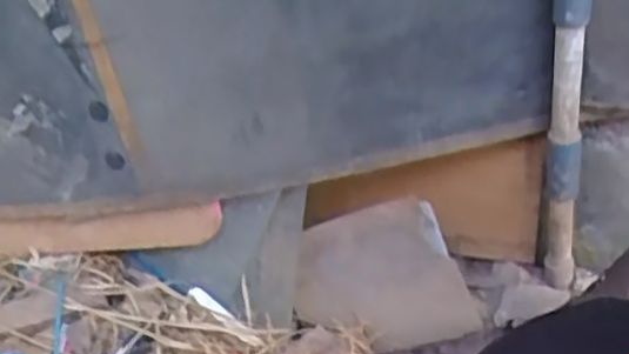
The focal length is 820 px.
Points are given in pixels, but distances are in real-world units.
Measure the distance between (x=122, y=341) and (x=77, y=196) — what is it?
0.608 feet

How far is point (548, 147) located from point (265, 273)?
1.146ft

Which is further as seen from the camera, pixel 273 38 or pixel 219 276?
pixel 219 276

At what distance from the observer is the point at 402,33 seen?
80.9cm

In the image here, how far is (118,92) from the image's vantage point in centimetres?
91.6

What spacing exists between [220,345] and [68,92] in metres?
0.34

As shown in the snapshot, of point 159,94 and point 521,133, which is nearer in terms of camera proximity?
point 521,133

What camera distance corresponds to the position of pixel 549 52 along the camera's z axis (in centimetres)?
80.8

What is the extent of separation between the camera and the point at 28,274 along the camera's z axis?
3.484 feet

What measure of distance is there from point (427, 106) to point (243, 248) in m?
0.27

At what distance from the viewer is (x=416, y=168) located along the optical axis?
0.89 meters

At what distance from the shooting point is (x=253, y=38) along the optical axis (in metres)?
0.88

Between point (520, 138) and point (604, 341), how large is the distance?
0.52m

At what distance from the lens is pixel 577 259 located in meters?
0.96

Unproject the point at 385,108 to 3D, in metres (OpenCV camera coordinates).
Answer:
(0.076, -0.074, 0.881)

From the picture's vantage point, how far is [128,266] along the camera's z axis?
1.05 metres

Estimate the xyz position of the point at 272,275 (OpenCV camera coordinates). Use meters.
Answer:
(-0.049, 0.115, 0.953)

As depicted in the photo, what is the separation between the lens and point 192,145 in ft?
3.32

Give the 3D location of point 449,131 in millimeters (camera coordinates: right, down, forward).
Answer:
(143, -49, 867)

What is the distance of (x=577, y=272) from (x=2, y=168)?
714 millimetres
